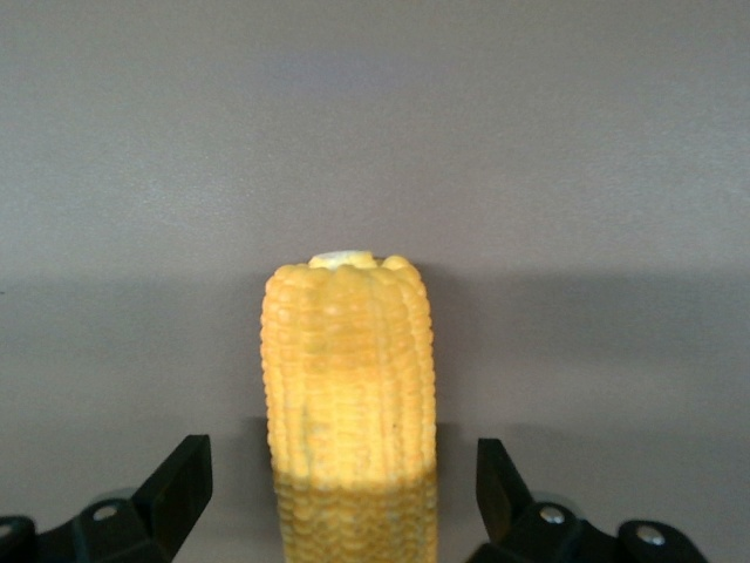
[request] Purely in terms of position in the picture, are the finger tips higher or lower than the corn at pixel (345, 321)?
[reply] lower
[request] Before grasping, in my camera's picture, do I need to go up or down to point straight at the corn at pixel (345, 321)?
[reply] up
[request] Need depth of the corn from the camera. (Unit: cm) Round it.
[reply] 12
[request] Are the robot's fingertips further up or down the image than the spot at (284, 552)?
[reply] up
